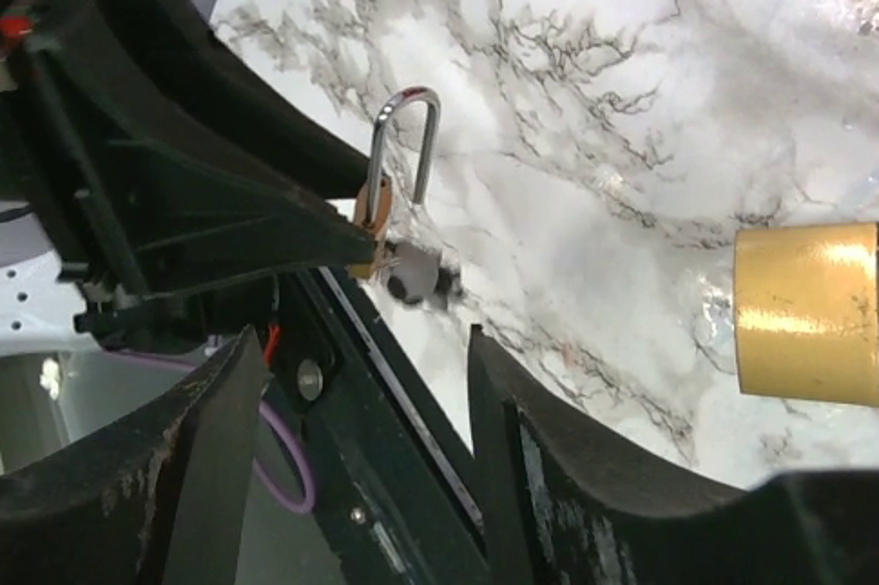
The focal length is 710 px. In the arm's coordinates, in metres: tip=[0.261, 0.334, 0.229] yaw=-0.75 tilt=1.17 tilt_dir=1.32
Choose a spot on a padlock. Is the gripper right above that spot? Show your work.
Padlock: at (812, 297)
Where the gripper would land: (747, 324)
Gap right in the image ≈ 0.024 m
Gap up in the image ≈ 0.010 m
Image right, in the arm's axes = (cos(yaw), sin(yaw)) = (cos(-0.75), sin(-0.75)) = (0.732, -0.682)
Image up, in the arm's axes = (-sin(yaw), cos(yaw)) = (0.682, 0.732)
Move = gap right · image right + gap up · image up = 0.024 · (0.732, -0.682) + 0.010 · (0.682, 0.732) = (0.024, -0.009) m
New position = tip + move = (0.261, 0.334) + (0.024, -0.009) = (0.285, 0.325) m
Distance to move = √(0.024² + (-0.009)²) = 0.026 m
Lined up (within 0.02 m)? 0.026 ≥ 0.02, so no
